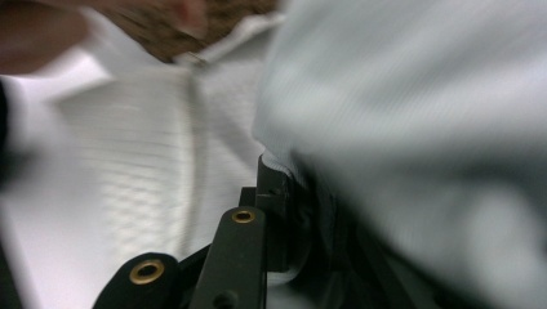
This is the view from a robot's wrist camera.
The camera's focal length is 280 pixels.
[request] Tell me how far into the scene the point at (226, 97) sits, measured from the camera. Tell me briefly.
[reply] Maybe 17.7 centimeters.
[request] Tell me the distance from the viewpoint to the point at (223, 159). Tell me briefly.
[reply] Around 15.4 centimeters.
[request] distance camera the point at (146, 81)
Tell me briefly.
[reply] 18.7 centimeters.
[request] Estimate the distance from the camera to the point at (128, 75). Tell me briefly.
[reply] Roughly 19.3 centimeters from the viewpoint.
